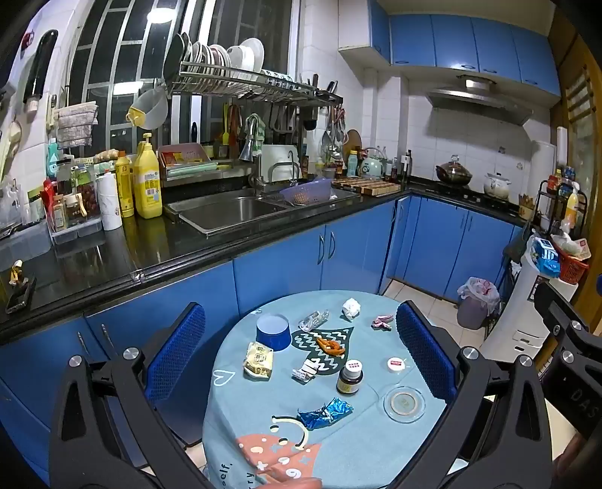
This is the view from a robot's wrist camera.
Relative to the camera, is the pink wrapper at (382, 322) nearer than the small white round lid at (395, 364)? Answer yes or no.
No.

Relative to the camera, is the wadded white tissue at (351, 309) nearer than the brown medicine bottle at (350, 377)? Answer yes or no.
No.

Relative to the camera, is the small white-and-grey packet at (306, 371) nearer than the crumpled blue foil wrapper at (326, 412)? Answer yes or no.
No.

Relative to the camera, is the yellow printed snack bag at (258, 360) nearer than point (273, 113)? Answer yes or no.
Yes.

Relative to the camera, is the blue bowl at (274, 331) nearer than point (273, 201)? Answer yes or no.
Yes.

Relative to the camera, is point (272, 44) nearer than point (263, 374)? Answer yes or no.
No.

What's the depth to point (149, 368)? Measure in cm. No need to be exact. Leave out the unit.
6

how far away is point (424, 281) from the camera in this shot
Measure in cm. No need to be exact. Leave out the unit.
163

